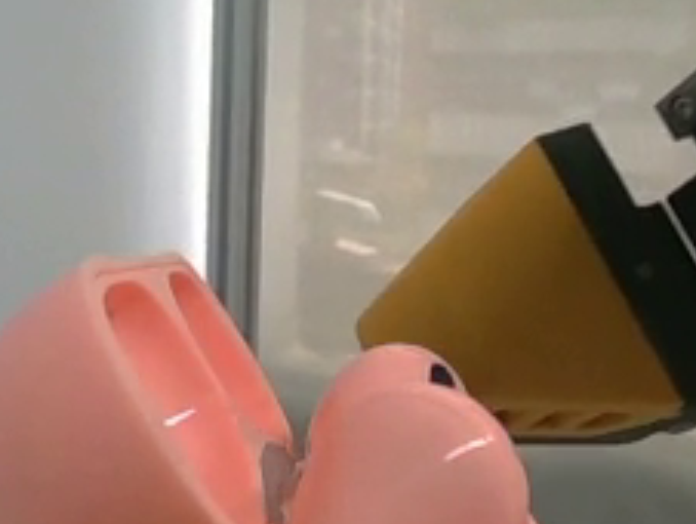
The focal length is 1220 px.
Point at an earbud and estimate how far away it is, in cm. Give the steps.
Position in the image: (414, 507)
Opposite edges: (297, 487), (528, 487)
Apparent size = 528 - 297 = 231 px
True size ~ 1.5 cm
Depth = focal length * true size / apparent size = 1220 * 1.5 / 231 = 7.9 cm
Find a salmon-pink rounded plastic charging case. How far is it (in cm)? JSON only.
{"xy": [124, 439], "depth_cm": 7.0}
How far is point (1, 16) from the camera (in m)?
0.761
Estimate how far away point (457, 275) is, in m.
0.212
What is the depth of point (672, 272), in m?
0.235
